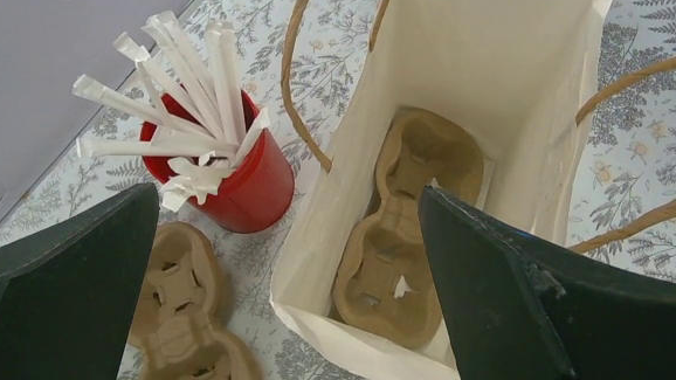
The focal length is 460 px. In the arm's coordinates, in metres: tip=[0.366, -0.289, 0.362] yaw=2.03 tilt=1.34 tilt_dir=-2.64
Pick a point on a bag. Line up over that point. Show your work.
Bag: at (487, 54)
Where the gripper would land: (346, 300)
Offset right in the picture ≈ 0.109 m
Offset up in the picture ≈ 0.140 m
Picture right, in the arm's axes = (cos(yaw), sin(yaw)) = (cos(2.03), sin(2.03)) = (-0.443, 0.896)
Picture up, in the arm's axes = (-sin(yaw), cos(yaw)) = (-0.896, -0.443)
Move = offset right × picture right + offset up × picture up = 0.109 × (-0.443, 0.896) + 0.140 × (-0.896, -0.443) = (-0.174, 0.036) m
Target = tip + move = (0.366, -0.289) + (-0.174, 0.036) = (0.192, -0.253) m
Length of the move = √((-0.174)² + 0.036²) = 0.178 m
Lined up before moving (within 0.02 m)? 0.178 ≥ 0.02, so no
